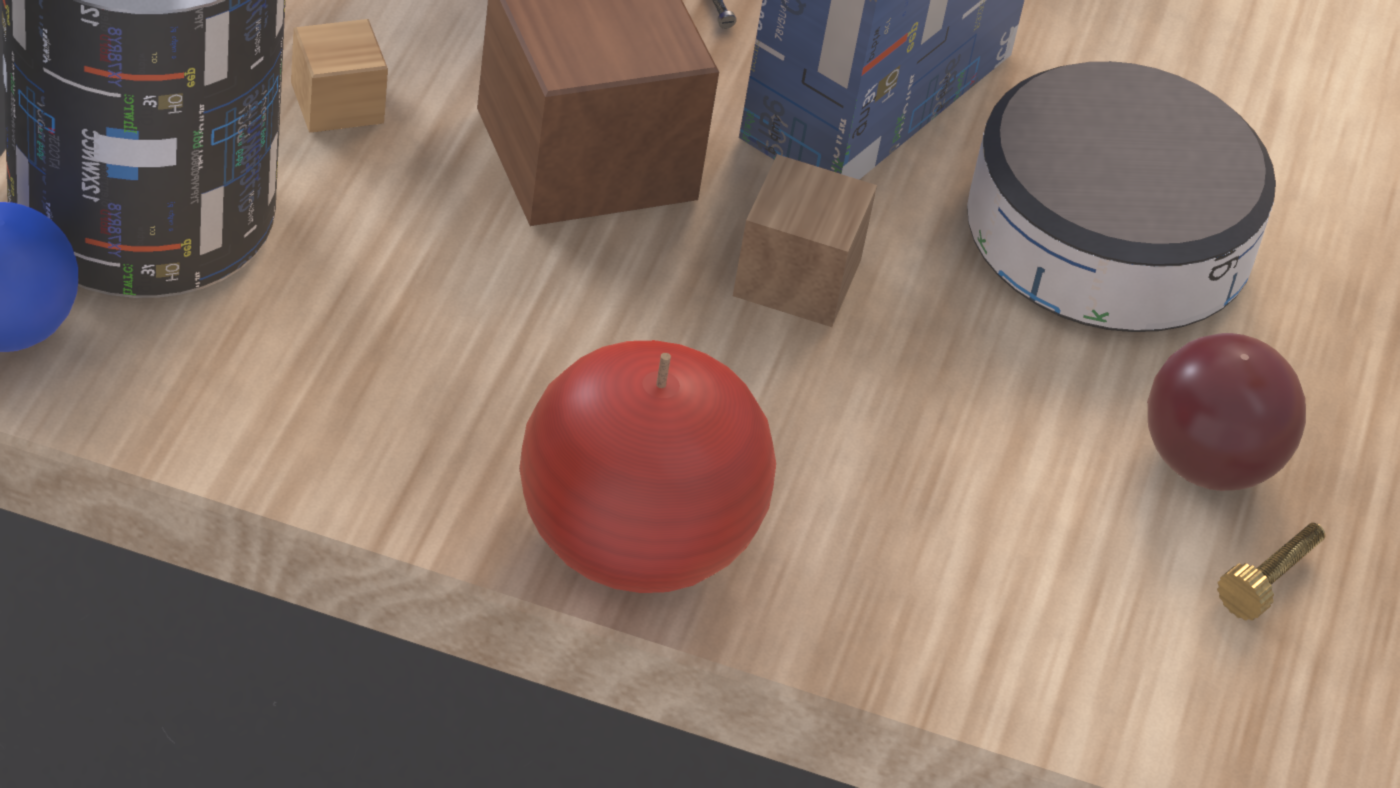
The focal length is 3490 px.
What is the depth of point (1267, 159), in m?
1.004
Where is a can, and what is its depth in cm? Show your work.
Location: (1120, 196)
Edge pixels: (979, 151), (1260, 242)
Span in the image = √((1260 - 979)² + (242 - 151)²) = 295 px
True span ≈ 8.4 cm
Depth = focal length × true span / span in the image = 3490 × 8.4 / 295 = 99.4 cm
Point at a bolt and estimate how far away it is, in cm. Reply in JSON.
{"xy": [1254, 583], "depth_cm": 91.6}
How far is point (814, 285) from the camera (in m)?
0.974
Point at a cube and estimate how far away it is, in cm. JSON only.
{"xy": [596, 104], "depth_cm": 96.9}
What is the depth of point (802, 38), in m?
0.992
